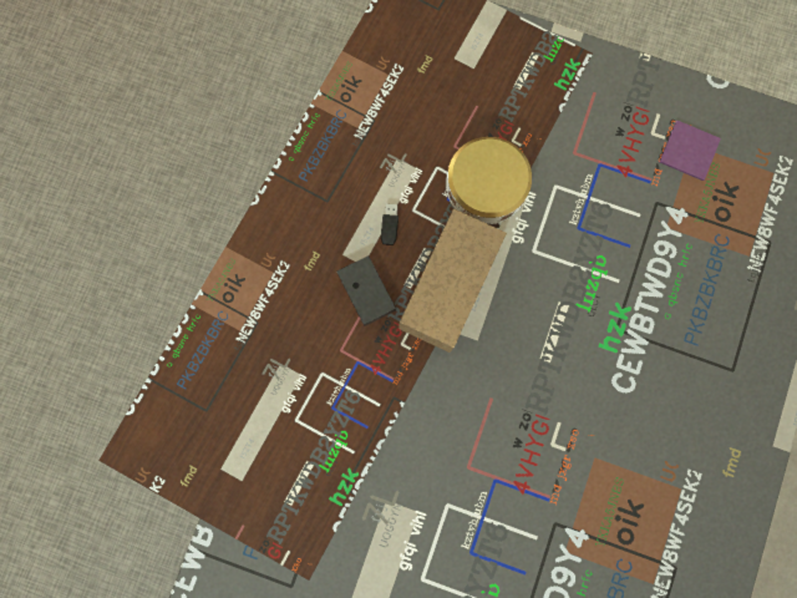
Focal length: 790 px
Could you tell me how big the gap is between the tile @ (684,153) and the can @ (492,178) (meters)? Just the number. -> 0.143
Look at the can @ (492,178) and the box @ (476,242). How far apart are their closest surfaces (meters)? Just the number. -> 0.009
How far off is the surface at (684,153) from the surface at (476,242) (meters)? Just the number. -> 0.256
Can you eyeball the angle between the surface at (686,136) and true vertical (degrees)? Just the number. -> 90
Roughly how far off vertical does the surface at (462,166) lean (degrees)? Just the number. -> 90
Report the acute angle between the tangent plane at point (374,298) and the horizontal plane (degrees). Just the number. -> 0
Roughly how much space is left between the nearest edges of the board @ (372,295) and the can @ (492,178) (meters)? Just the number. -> 0.103
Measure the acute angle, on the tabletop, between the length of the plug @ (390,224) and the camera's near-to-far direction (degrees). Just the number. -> 1
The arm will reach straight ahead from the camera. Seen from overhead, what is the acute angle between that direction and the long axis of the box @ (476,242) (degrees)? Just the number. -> 21
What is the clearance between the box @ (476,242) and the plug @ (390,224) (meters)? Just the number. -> 0.041
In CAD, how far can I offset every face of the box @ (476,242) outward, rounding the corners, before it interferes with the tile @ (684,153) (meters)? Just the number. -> 0.193
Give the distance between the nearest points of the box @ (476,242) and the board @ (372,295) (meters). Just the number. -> 0.011
